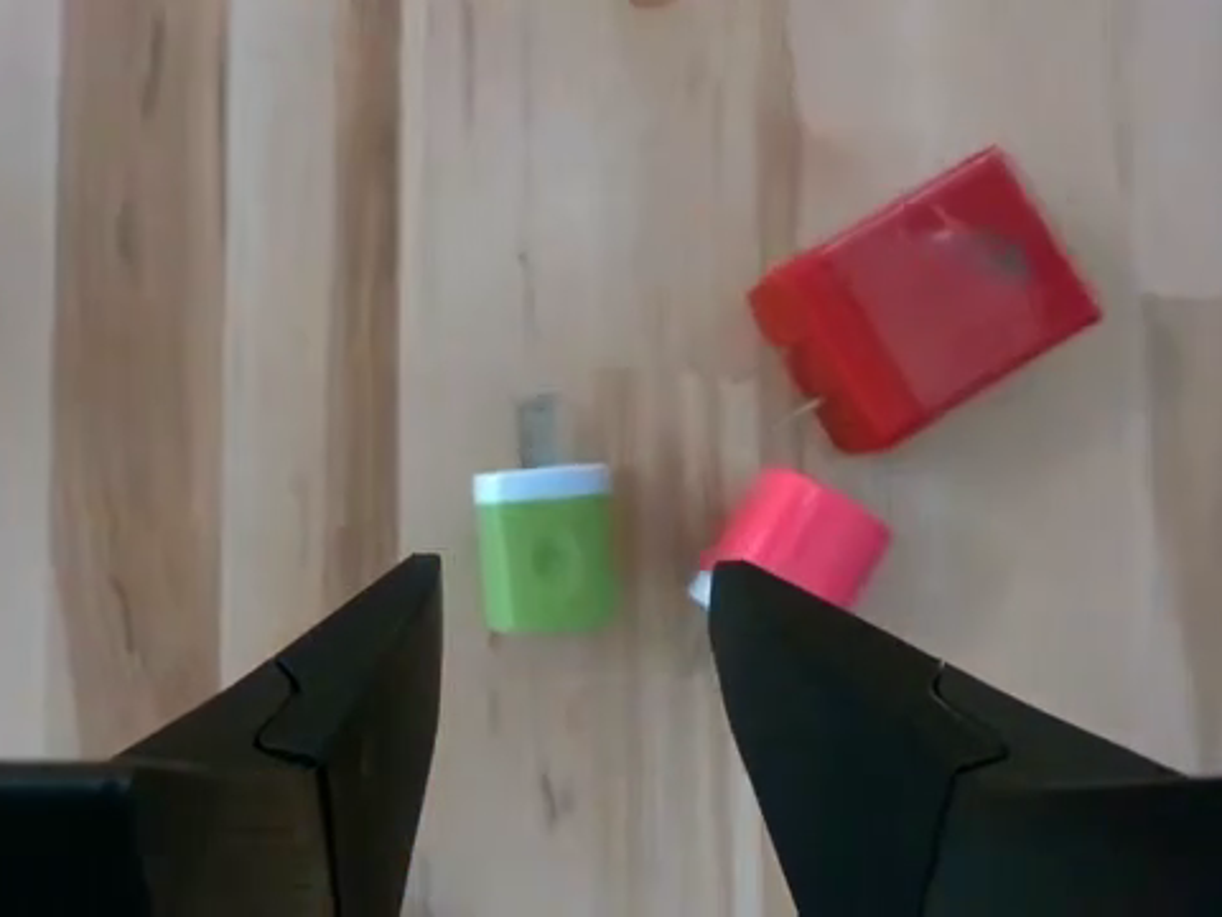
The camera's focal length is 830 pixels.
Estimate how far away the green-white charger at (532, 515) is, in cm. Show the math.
Physical size ≈ 2.8 cm
Edges: (478, 518), (610, 512)
Size in the image = √((610 - 478)² + (518 - 512)²) = 132 px
Distance from the camera = focal length × physical size / size in the image = 830 × 2.8 / 132 = 17.6 cm
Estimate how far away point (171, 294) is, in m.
0.204
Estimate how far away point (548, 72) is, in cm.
20.5
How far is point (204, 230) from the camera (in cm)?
20.5
